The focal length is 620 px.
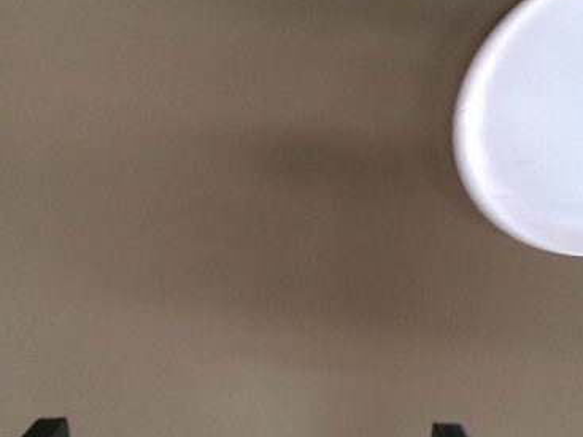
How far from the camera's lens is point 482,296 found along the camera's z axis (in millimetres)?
438

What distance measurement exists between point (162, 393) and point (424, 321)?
0.750 ft

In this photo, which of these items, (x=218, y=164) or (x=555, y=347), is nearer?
(x=218, y=164)

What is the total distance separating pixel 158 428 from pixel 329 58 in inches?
14.13

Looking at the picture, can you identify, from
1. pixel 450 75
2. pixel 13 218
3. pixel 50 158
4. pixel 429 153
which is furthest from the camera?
pixel 13 218

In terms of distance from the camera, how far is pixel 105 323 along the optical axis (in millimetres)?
488

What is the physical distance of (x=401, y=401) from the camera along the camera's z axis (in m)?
0.49

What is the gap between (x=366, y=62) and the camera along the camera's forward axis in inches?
14.41

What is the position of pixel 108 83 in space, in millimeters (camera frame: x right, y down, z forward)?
(-116, -86, 390)

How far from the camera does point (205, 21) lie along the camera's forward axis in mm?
364

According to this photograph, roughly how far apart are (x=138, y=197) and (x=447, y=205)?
0.21m

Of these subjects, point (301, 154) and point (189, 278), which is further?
point (189, 278)

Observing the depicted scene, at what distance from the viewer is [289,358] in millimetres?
485

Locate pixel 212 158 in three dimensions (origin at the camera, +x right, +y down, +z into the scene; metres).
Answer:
(-0.052, -0.040, 0.407)

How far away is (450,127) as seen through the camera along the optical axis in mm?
379

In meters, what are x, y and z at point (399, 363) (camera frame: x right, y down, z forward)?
(0.084, 0.112, 0.475)

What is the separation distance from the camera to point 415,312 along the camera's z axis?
45.1 centimetres

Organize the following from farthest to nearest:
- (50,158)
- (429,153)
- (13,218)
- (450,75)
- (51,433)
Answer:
(13,218) → (50,158) → (429,153) → (450,75) → (51,433)

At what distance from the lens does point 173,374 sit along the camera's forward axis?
1.663ft

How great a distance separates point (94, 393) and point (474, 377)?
0.32 meters

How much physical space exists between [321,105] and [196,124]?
0.08 metres

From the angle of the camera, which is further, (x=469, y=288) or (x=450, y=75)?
(x=469, y=288)

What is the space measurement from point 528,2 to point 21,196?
355 millimetres
